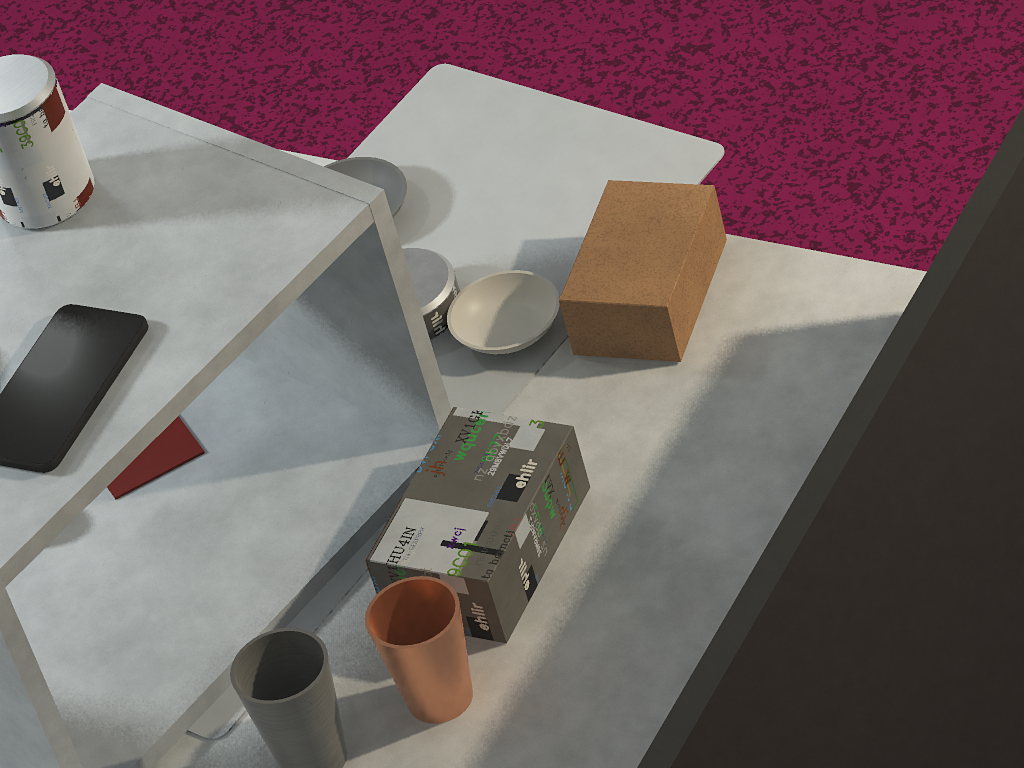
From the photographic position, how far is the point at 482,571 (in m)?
2.837

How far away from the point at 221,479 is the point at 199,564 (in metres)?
0.087

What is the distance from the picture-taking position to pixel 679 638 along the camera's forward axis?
2842 millimetres

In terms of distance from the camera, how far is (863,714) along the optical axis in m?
2.721

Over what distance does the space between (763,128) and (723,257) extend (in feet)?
3.470

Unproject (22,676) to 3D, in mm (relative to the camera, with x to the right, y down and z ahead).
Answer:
(-332, 198, 2710)

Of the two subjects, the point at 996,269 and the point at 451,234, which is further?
the point at 451,234

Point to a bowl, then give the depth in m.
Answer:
(503, 311), 3.120 m

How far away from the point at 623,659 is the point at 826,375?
0.996 ft

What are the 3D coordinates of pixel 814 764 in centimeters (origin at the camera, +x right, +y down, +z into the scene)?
(20.1, 25.3, 266.1)

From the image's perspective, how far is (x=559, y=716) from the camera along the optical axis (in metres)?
2.813

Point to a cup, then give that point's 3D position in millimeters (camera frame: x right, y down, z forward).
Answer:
[291, 698], at (-151, 216, 2740)

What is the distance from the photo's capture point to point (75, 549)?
9.873ft

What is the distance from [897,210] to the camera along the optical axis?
4.027 meters

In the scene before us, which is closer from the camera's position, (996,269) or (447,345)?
(996,269)

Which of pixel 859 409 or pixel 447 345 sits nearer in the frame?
pixel 859 409

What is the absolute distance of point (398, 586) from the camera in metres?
2.811

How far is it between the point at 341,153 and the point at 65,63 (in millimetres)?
401

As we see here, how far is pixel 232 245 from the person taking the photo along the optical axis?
2.845m
